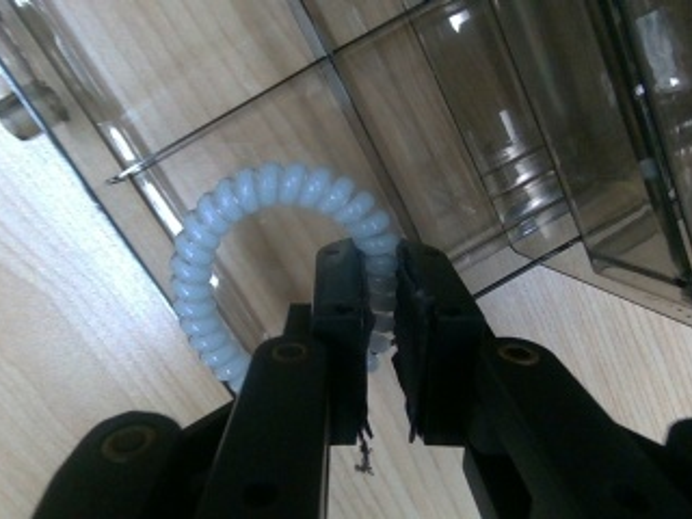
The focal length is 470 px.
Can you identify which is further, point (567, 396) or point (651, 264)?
point (651, 264)

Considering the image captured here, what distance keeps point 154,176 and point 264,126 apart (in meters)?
0.035

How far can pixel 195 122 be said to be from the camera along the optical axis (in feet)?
0.432

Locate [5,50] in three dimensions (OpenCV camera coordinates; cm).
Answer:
(-7.5, -4.6, 10.0)

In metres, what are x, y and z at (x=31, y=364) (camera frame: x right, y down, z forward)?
(-0.097, 0.032, 0.141)

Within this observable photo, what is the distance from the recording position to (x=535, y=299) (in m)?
0.169

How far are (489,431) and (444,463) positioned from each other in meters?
0.123

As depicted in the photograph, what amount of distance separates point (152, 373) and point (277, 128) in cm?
8.7

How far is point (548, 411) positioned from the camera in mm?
60

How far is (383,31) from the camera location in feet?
0.442

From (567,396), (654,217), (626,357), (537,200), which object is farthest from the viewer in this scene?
(626,357)

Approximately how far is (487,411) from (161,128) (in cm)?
11.2

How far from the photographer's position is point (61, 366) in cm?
14.3

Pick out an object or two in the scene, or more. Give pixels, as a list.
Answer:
- pale spiral hair tie (219,232)

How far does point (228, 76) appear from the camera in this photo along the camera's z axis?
13.0 cm

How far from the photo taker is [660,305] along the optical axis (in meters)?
0.105

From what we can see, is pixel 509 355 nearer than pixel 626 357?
Yes

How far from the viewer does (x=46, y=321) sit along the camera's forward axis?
0.454 feet
